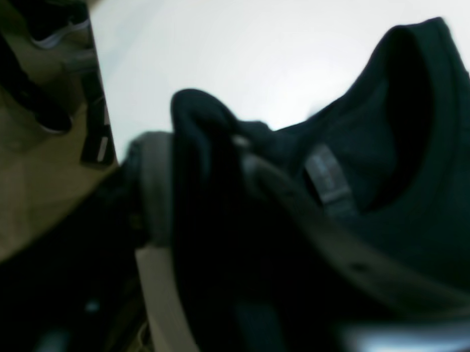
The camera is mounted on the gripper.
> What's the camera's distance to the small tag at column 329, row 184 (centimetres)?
17
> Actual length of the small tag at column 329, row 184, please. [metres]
0.05
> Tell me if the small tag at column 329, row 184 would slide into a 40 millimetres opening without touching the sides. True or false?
True
